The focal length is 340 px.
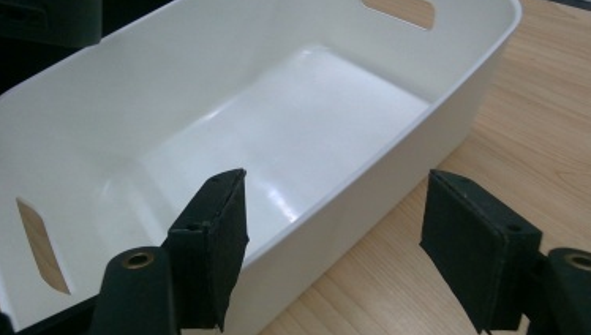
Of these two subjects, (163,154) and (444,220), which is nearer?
(444,220)

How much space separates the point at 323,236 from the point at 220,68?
0.684 ft

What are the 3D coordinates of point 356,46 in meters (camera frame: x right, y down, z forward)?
(0.055, -0.109, 0.309)

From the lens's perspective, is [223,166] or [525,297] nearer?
[525,297]

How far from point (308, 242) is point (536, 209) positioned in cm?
15.7

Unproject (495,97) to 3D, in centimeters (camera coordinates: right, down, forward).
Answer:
(15.8, -5.6, 26.6)

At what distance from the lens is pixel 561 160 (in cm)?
22.2

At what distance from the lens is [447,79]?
0.253 m

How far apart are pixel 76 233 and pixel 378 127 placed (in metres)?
0.230

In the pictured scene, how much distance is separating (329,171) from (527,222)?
18.4cm

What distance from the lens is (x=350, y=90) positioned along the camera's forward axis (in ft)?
0.987

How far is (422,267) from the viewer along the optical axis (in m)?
0.197

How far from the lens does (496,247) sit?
0.069 meters

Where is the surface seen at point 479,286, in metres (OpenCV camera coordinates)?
(0.041, 0.027, 0.075)

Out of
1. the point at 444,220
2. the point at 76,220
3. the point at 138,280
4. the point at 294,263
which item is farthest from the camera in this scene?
the point at 76,220

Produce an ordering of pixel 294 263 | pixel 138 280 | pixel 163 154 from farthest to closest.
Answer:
pixel 163 154 > pixel 294 263 > pixel 138 280

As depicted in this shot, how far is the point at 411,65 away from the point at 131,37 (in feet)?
0.692

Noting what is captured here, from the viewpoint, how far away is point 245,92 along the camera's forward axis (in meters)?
0.327

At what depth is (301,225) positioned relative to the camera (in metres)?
0.122

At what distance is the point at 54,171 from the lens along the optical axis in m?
0.241

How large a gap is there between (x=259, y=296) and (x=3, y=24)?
14.4 centimetres

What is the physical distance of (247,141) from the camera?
28.7 centimetres
